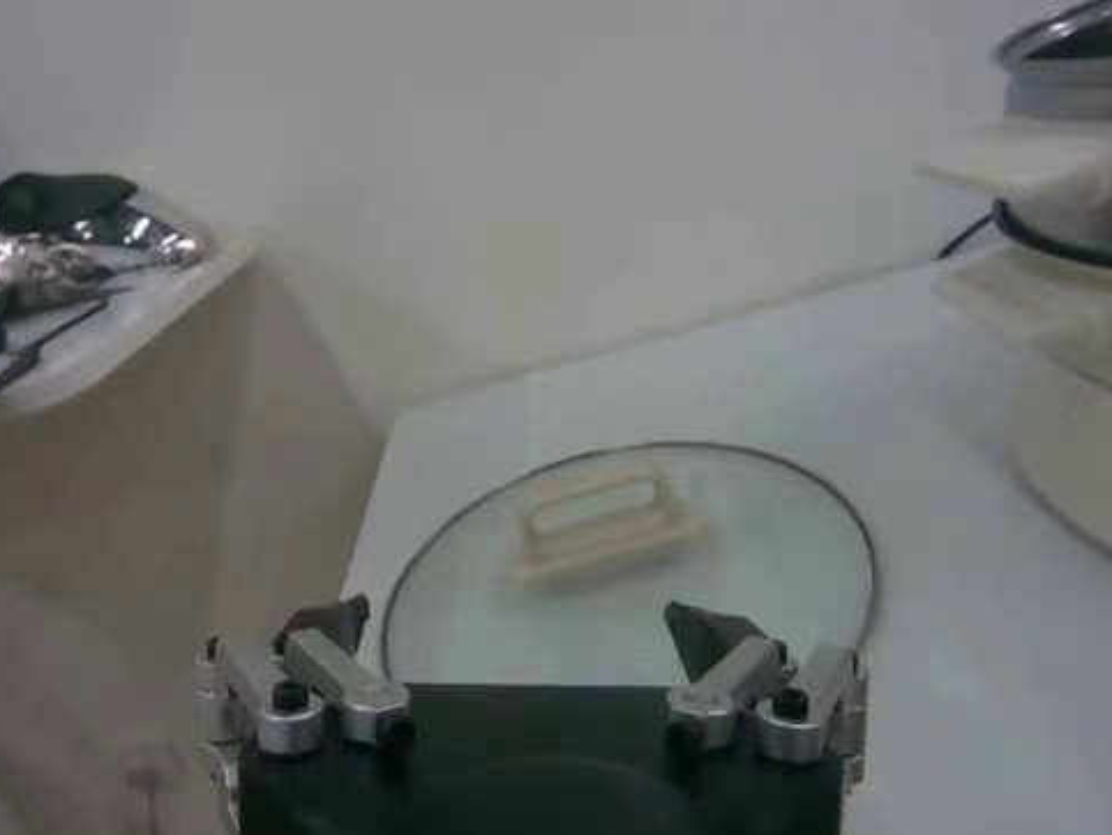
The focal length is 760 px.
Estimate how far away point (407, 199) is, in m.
0.691
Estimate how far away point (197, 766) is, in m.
1.036
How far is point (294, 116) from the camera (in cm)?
66.0
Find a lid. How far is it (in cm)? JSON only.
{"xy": [633, 529], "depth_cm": 43.1}
